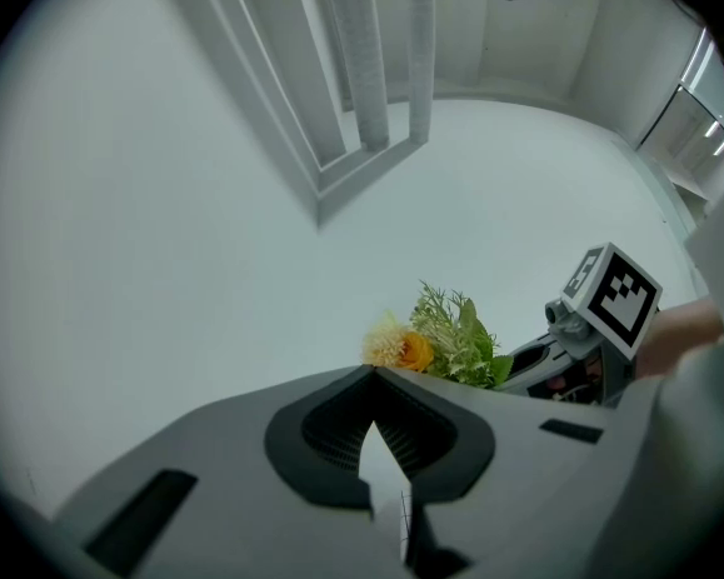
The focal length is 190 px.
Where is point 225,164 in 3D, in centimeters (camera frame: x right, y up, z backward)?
(-24.6, 21.7, -25.5)

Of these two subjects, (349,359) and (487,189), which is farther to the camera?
(487,189)

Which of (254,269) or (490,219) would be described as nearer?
(254,269)

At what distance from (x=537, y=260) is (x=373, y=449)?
2.596ft

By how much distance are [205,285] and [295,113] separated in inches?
29.27

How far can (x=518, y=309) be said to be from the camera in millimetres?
465

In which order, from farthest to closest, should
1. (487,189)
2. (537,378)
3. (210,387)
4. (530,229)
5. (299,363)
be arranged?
(487,189) → (530,229) → (299,363) → (210,387) → (537,378)

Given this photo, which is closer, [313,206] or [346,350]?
[346,350]

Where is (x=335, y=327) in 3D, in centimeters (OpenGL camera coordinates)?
(-8.0, -11.5, -57.1)

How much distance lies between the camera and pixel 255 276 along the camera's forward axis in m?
0.332

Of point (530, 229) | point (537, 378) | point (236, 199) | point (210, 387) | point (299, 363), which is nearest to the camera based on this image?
point (537, 378)

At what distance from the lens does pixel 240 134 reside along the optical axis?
28.1 cm

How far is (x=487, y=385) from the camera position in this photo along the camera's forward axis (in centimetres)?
14.0

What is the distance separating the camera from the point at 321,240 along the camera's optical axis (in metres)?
0.673

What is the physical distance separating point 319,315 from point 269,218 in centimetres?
32.4

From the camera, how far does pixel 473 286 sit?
51.5cm

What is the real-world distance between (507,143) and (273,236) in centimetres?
117.5

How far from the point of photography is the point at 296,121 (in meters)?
0.555

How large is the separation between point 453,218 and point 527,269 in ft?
1.009

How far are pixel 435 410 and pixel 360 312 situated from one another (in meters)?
0.507

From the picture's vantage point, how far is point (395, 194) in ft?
2.199

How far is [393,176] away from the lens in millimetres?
701

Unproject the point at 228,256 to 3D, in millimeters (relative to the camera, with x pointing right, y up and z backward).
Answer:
(-217, 50, -269)
